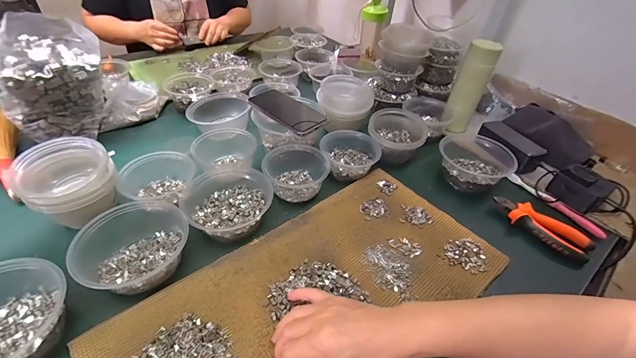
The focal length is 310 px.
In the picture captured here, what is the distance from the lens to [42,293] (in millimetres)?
382

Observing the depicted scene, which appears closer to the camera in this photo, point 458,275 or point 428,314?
point 428,314

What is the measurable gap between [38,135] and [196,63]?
1.483 ft

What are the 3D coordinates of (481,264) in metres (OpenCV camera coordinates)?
(0.239, 0.124, 0.452)

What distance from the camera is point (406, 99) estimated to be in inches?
28.89

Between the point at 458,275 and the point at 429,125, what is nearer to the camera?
the point at 458,275

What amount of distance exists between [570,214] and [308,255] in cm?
46.6

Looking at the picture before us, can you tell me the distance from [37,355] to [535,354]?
0.500 metres

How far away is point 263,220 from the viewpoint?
20.51 inches

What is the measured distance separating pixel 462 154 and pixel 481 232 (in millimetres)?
197

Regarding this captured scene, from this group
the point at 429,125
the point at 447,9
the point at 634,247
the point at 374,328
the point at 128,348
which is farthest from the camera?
the point at 447,9

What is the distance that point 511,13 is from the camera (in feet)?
2.328

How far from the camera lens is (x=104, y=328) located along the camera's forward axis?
36.6 centimetres

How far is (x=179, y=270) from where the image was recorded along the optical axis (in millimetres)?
447

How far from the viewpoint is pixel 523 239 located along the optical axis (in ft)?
1.703

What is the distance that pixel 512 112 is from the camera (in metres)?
0.752

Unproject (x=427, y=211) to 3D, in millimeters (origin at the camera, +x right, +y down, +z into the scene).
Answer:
(188, 55, 530)

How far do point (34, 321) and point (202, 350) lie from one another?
0.670 ft

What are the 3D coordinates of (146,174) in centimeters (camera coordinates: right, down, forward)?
(-29.5, -0.9, 53.5)

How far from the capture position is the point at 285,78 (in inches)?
34.16

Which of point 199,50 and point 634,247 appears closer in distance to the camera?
point 634,247

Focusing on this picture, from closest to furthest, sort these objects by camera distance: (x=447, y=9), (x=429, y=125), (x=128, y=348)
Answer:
1. (x=128, y=348)
2. (x=429, y=125)
3. (x=447, y=9)

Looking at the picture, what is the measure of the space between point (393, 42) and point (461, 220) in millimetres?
406
